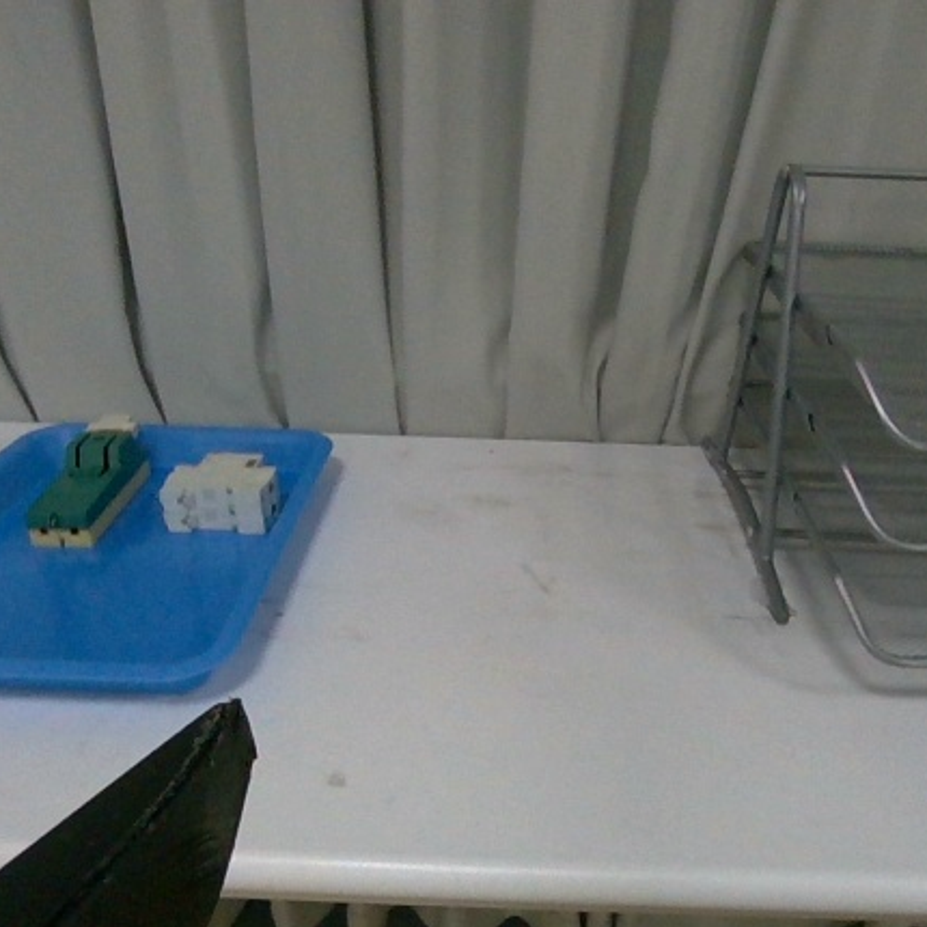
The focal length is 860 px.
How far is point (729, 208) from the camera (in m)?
0.660
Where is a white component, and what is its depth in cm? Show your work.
Pixel: (220, 494)
Edges: (160, 494), (279, 494)
Apparent span = 279 - 160 = 119 px
Real span ~ 8.4 cm
Distance from the camera = focal length * real span / apparent span = 860 * 8.4 / 119 = 60.7 cm
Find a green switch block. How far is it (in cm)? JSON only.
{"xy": [87, 481], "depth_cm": 64.2}
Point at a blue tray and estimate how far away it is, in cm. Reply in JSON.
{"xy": [61, 570], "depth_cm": 59.5}
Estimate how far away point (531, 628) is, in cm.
55.4
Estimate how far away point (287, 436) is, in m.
0.739
